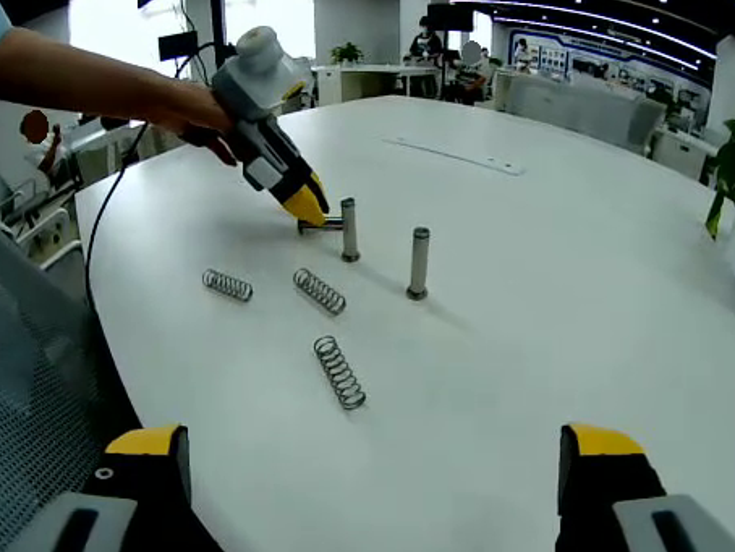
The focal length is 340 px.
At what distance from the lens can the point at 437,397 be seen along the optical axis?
0.196m

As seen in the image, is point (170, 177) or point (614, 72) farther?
point (614, 72)

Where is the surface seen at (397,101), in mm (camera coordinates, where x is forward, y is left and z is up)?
(1114, -105, 629)

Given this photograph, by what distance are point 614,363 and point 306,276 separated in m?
0.258

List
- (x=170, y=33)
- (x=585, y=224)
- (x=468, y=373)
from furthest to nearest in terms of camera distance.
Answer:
(x=170, y=33), (x=585, y=224), (x=468, y=373)

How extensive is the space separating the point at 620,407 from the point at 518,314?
0.111m

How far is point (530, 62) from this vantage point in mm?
5224

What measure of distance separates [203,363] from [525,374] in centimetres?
22.2

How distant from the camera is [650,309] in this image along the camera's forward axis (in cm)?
24.2

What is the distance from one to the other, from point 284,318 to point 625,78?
7226 millimetres

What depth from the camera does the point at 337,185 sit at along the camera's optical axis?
1.509 feet

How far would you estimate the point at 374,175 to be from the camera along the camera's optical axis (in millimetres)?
488

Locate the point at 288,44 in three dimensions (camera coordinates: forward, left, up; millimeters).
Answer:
(4162, 1197, 3447)

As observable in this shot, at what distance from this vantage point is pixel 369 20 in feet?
15.777

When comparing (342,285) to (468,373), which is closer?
(468,373)

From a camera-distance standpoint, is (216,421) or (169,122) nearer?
(216,421)

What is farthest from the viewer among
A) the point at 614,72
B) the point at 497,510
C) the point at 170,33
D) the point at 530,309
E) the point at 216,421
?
the point at 614,72

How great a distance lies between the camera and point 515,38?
530.1 cm

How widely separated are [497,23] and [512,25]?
1.105 ft

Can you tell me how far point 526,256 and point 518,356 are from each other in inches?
5.33

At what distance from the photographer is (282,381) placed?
20.8 cm

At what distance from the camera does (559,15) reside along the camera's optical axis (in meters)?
4.488

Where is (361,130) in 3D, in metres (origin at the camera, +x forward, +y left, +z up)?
(0.733, 0.014, 0.333)
